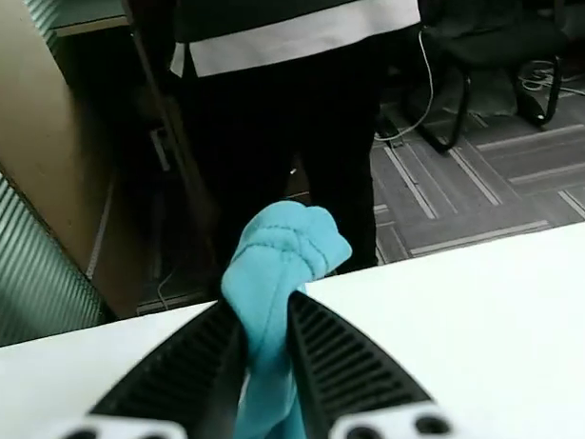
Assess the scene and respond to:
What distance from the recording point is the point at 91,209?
1.21 metres

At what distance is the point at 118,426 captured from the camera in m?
0.07

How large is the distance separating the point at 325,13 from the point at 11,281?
763 mm

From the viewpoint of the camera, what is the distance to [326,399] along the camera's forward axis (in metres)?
0.09

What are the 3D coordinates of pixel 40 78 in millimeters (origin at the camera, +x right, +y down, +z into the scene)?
(-654, -365, 1122)

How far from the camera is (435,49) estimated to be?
1563 millimetres

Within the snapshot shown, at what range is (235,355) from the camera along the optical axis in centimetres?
10.7

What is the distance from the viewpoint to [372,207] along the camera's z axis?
1.08m

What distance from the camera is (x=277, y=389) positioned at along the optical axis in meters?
0.13

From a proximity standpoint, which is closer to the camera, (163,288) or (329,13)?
(329,13)

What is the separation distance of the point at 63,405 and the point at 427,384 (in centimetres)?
32.1

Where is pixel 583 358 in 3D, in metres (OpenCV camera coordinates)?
(0.244, 0.117, 0.359)

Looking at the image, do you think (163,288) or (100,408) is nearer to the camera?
(100,408)

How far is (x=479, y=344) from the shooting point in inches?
14.96

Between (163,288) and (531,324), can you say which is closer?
(531,324)

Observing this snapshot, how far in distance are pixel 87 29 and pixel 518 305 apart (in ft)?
4.65

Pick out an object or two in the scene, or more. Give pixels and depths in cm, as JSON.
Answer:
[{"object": "turquoise shirt", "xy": [280, 247], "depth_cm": 13.2}]

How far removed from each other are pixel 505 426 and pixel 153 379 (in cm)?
33.2
